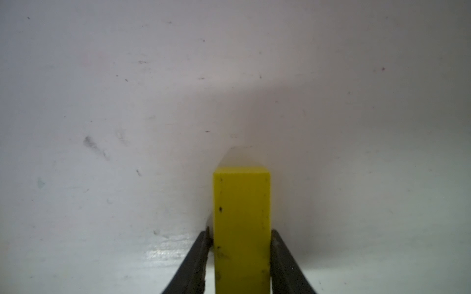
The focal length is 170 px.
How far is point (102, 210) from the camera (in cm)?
8.8
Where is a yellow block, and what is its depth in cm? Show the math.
Location: (242, 232)
Edge pixels: (213, 230), (270, 230)
Span in pixels = 270 - 213 = 57 px
Actual span ≈ 2.5 cm
Distance = focal length * actual span / span in pixels = 170 * 2.5 / 57 = 7.5 cm
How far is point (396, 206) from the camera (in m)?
0.089
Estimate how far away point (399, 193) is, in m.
0.088
